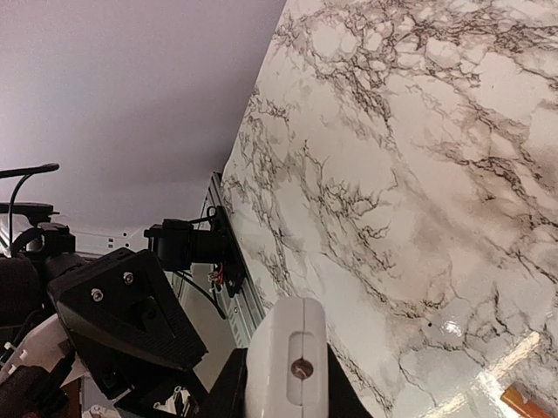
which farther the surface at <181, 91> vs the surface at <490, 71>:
The surface at <181, 91>
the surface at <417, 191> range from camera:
21.3 cm
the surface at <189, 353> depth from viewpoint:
11.8 cm
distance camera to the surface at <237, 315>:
48.7 cm
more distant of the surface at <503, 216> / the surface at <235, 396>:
The surface at <503, 216>
